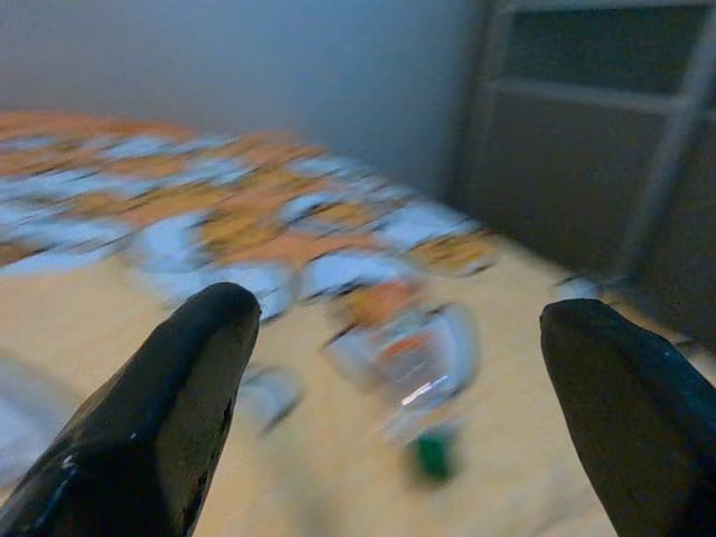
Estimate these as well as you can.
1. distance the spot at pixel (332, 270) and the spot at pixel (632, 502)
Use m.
0.407
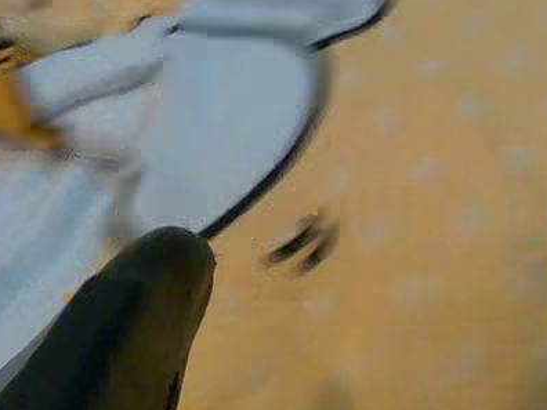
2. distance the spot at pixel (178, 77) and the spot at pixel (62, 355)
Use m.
0.198
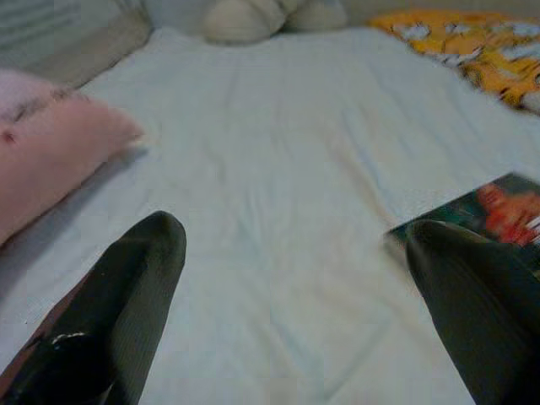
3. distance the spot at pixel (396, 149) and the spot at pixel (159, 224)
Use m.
0.432
